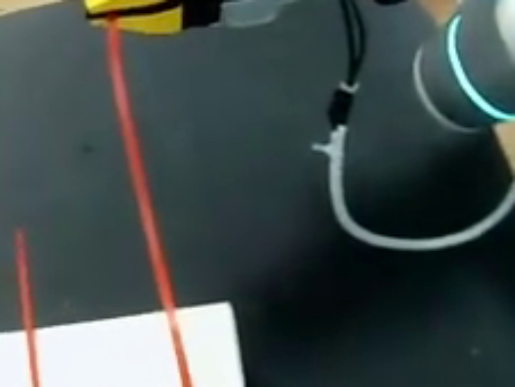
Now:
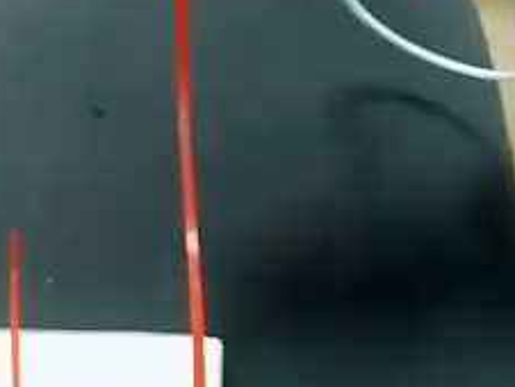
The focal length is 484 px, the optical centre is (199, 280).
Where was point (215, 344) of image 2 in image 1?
[224, 310]
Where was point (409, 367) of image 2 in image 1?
[436, 329]
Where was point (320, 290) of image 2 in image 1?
[327, 269]
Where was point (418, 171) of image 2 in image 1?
[396, 145]
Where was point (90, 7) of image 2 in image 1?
[66, 64]
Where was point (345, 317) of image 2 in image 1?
[358, 291]
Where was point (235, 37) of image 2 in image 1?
[200, 64]
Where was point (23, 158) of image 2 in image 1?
[26, 200]
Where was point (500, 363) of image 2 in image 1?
out of view
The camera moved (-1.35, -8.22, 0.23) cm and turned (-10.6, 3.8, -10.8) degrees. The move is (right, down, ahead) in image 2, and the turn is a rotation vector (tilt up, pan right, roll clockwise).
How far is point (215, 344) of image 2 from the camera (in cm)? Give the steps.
Match in image 1: (224, 310)
Lens distortion: small
Corrected for the turn = (224, 310) rotated by (10.6, -3.8, 10.8) degrees = (194, 222)
Shift in y = 222 - 344 = -122 px
Pixels from centre = 222 - 280 = -58 px
Depth = (focal length * move down - pixels from centre * move ahead) / shift = (484 * (-8.22) - (-58) * 0.23) / (-122) = (-3978.48 - (-13.34)) / (-122) = -3965.14 / (-122) = 32.5 cm
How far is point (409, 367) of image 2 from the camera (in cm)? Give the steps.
Match in image 1: (436, 329)
Lens distortion: too large to triangulate
Depth by eye ~ 45.0 cm
